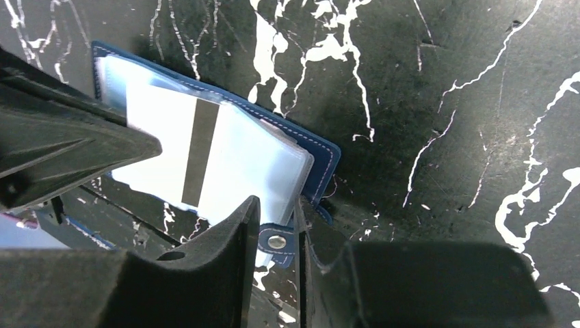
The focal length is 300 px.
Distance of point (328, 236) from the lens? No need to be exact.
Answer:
Depth: 9cm.
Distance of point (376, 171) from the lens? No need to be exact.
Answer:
Depth: 15cm.
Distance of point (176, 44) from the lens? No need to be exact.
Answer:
Depth: 17cm.
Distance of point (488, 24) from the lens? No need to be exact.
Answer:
Depth: 11cm.
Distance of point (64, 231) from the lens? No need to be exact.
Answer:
Depth: 36cm.
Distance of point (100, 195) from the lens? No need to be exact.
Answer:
Depth: 28cm.
